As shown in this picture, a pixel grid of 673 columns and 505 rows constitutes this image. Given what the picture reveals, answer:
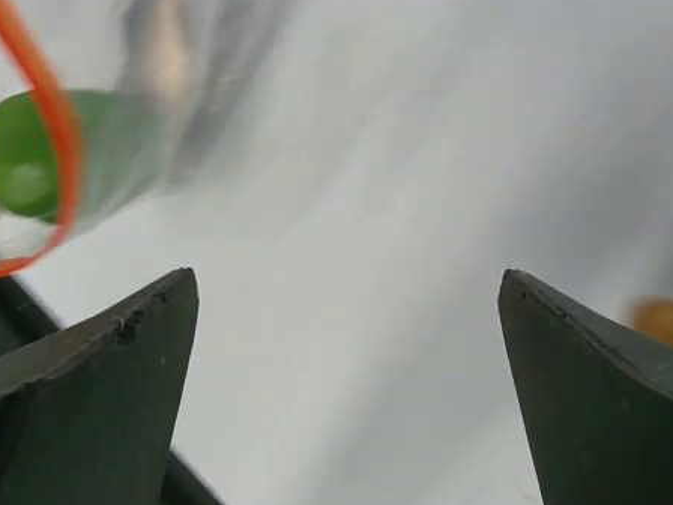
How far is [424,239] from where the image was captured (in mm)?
362

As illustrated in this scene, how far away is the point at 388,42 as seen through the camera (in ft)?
1.187

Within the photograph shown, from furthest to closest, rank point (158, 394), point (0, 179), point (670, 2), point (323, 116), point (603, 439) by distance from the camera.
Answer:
point (323, 116)
point (0, 179)
point (670, 2)
point (158, 394)
point (603, 439)

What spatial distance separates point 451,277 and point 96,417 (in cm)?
28.3

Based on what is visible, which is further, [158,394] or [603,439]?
[158,394]

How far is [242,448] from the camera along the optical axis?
43.4 cm

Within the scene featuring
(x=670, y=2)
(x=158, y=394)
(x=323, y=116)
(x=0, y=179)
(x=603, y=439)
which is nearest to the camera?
(x=603, y=439)

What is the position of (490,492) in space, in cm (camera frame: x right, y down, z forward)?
(9.2, 14.3, 35.7)

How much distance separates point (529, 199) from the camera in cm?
33.3

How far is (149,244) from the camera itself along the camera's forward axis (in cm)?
45.8

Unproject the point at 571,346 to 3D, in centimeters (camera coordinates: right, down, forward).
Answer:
(4.1, 1.6, 10.2)

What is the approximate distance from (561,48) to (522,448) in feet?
0.756

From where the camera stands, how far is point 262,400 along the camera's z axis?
16.67 inches

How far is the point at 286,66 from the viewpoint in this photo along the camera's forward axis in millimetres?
395

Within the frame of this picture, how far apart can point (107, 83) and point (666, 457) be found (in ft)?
1.570

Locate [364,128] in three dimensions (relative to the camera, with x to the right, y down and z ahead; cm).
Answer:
(1.8, -8.0, 37.4)

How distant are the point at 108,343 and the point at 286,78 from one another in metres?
0.325

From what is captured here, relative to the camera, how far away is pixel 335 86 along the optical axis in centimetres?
38.0

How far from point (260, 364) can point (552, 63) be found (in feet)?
0.897

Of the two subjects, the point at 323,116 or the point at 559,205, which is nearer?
the point at 559,205

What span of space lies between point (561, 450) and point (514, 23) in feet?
0.929

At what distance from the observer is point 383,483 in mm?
387

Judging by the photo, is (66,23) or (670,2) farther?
(66,23)
